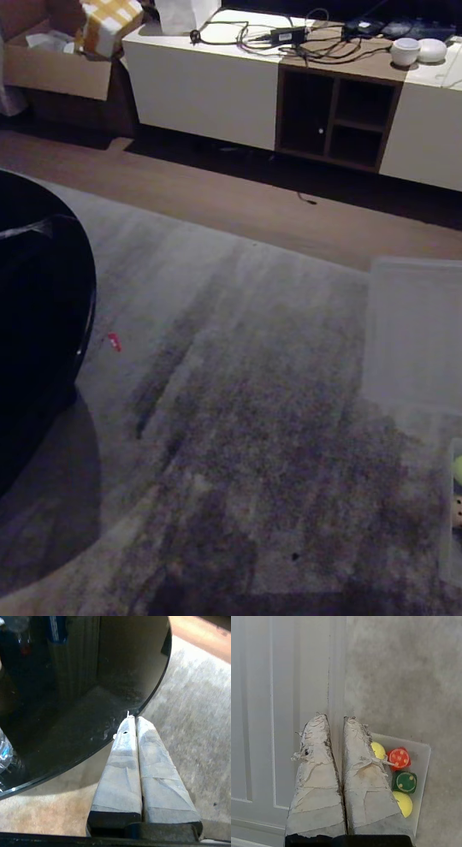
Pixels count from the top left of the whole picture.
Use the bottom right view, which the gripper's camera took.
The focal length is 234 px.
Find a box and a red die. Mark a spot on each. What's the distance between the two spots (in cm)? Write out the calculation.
Box: pixel (424, 751), depth ≈ 55.2 cm
Red die: pixel (399, 758), depth ≈ 57.7 cm
Gap across the image ≈ 5.6 cm
Depth gap = 57.7 - 55.2 = 2.5 cm
Straight-line distance = √(gap across the image² + depth gap²) = √(5.6² + 2.5²) = 6.1 cm
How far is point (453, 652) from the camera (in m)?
0.661
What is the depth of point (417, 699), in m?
0.652
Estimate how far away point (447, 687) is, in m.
0.645
